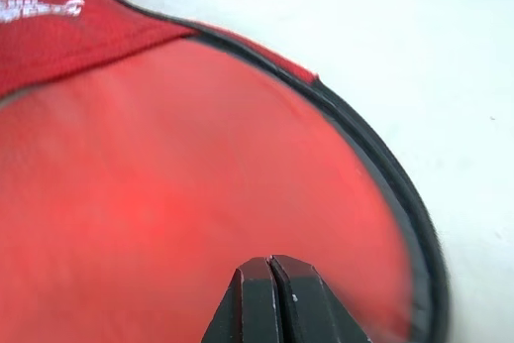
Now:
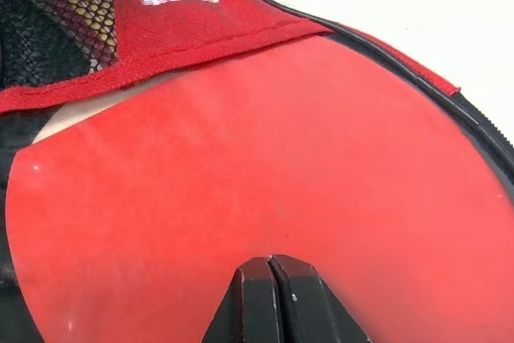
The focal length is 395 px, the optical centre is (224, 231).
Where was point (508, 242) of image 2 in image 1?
[385, 216]
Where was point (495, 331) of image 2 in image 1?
[377, 304]
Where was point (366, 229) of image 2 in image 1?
[248, 222]
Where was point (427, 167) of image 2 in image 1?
[305, 154]
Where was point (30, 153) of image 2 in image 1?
out of view
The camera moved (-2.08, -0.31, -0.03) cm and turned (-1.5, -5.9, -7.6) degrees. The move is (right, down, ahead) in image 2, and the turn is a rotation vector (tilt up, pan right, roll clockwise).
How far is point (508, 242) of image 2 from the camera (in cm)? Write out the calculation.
Match in image 1: (385, 216)
Lens distortion: small
With the camera's turn undone = (385, 216) rotated by (1.5, 5.9, 7.6) degrees = (436, 230)
Parallax in x = 436 − 508 = -72 px
Pixels from centre = 436 − 224 = 212 px
Depth = (focal length × move right − pixels from centre × move ahead) / parallax = (395 × (-2.08) − 212 × (-0.03)) / (-72) = (-821.6 − (-6.36)) / (-72) = -815.24 / (-72) = 11.3 cm
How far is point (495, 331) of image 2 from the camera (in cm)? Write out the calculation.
Match in image 1: (377, 304)
Lens distortion: small
With the camera's turn undone = (377, 304) rotated by (1.5, 5.9, 7.6) degrees = (414, 320)
Parallax in x = 414 − 495 = -81 px
Pixels from centre = 414 − 224 = 190 px
Depth = (focal length × move right − pixels from centre × move ahead) / parallax = (395 × (-2.08) − 190 × (-0.03)) / (-81) = (-821.6 − (-5.7)) / (-81) = -815.9 / (-81) = 10.1 cm
